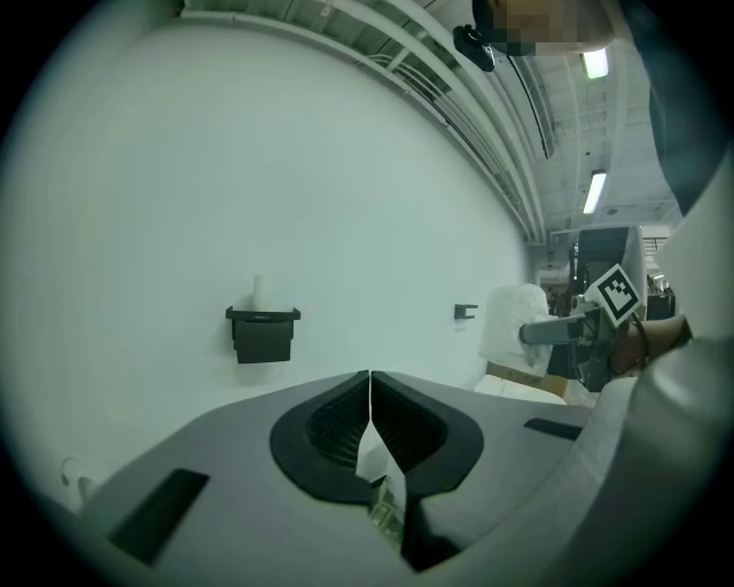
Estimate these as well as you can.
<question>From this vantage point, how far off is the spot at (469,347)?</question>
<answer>It's about 50.0 in away.</answer>
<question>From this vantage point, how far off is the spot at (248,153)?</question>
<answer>It's about 15.5 in away.</answer>
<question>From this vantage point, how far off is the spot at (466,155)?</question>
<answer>It's about 53.4 in away.</answer>
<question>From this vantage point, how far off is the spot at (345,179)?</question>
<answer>It's about 23.6 in away.</answer>
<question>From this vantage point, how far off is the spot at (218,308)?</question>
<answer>It's about 15.0 in away.</answer>
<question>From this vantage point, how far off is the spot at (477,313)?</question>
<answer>It's about 52.8 in away.</answer>
